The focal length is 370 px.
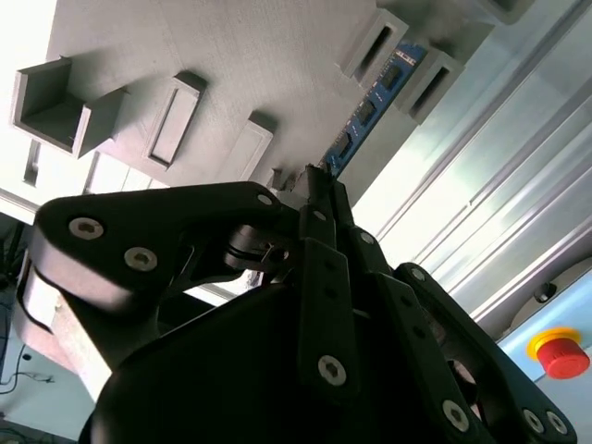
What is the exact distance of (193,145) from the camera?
9.17 inches

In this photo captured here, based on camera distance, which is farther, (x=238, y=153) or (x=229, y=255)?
(x=238, y=153)

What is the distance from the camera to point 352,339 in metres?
0.077

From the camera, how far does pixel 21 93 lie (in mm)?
184

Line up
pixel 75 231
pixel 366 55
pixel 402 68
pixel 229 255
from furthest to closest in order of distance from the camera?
pixel 366 55 > pixel 402 68 > pixel 229 255 > pixel 75 231

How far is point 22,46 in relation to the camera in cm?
21.2

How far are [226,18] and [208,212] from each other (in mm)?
143

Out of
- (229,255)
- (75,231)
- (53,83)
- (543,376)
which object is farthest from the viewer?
(543,376)

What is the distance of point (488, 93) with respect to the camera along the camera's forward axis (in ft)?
0.705

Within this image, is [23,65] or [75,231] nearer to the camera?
[75,231]

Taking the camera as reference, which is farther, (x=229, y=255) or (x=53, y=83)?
(x=53, y=83)

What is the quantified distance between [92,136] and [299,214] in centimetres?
14.6

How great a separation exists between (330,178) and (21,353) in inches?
74.37

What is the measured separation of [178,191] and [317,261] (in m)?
0.042

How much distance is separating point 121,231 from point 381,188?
0.198 metres

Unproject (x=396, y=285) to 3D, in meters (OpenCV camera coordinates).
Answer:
(0.028, 0.018, 0.101)

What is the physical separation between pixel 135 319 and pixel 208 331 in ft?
0.054

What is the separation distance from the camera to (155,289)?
0.073 meters

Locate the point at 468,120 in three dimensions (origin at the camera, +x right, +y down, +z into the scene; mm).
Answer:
(107, -60, 224)

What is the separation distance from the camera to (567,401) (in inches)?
12.33

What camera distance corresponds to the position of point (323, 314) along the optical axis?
7.9cm

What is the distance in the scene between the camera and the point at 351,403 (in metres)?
0.063

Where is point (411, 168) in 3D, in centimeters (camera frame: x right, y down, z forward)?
(7.7, -3.3, 24.2)
